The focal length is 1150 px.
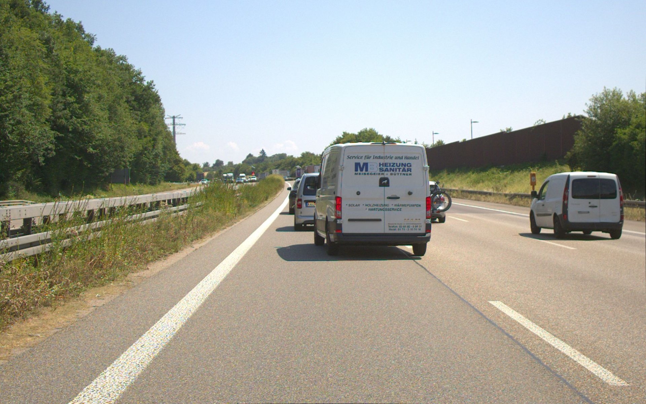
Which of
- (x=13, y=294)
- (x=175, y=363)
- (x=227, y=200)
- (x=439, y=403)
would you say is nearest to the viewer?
(x=439, y=403)

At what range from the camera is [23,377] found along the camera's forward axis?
29.8 ft

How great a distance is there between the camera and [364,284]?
677 inches

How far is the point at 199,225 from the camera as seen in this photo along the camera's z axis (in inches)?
1219

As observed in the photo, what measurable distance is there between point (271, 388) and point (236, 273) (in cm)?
1060

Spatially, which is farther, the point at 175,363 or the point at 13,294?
the point at 13,294

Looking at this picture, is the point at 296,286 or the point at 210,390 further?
the point at 296,286

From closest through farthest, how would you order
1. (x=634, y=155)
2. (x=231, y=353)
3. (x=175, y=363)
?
(x=175, y=363)
(x=231, y=353)
(x=634, y=155)

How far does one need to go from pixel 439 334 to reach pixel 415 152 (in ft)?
33.1

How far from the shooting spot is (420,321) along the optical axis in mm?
12799

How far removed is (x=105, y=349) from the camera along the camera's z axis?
1060 centimetres

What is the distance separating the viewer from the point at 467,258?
2339 centimetres

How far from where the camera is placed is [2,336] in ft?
36.8

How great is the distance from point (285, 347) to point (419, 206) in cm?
1112

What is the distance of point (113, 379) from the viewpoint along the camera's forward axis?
29.7 ft

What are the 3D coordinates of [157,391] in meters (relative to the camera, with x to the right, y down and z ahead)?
(-1.21, 1.42, 8.52)

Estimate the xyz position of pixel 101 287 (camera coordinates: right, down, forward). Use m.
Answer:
(-3.06, 1.23, 16.06)

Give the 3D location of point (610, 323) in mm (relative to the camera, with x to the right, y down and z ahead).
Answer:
(3214, 1382, 12790)

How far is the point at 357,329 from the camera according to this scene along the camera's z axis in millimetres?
12077

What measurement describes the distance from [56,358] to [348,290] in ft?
22.7

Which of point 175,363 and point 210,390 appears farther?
point 175,363

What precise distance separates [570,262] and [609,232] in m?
7.89

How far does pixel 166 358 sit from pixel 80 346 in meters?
1.08
